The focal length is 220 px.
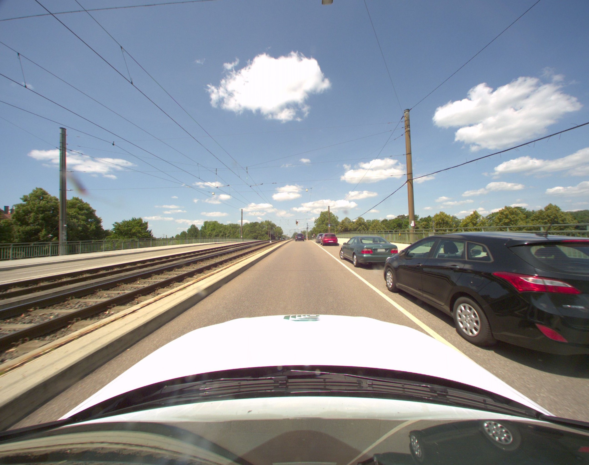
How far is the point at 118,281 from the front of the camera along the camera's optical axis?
20.5 feet

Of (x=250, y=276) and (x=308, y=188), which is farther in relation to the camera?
(x=308, y=188)

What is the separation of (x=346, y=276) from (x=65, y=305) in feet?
23.5

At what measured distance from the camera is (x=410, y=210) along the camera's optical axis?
18653 millimetres

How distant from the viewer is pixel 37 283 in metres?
6.88

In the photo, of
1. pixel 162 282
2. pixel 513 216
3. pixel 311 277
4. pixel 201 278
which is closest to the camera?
pixel 162 282

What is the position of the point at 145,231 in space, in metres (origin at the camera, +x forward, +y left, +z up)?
(59.27, 41.20, -0.09)

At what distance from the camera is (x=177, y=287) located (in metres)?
5.42

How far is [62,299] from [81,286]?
114cm

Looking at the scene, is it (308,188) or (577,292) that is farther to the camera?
(308,188)

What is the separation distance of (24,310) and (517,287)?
7.84 metres

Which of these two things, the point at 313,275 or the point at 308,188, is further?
the point at 308,188

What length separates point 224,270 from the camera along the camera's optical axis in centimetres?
778

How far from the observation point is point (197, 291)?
5.10 m

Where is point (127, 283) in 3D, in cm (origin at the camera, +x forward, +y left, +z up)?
(651, 506, -151)

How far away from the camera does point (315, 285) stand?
6417 mm

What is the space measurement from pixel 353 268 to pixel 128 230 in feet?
206

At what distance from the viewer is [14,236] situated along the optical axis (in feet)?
107

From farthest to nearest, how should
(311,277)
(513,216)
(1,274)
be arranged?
(513,216) > (1,274) > (311,277)

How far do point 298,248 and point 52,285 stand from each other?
1670 centimetres

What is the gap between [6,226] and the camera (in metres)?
35.4

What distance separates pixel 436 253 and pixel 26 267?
20618 mm

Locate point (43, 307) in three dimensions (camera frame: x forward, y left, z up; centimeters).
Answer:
(438, 508, -150)
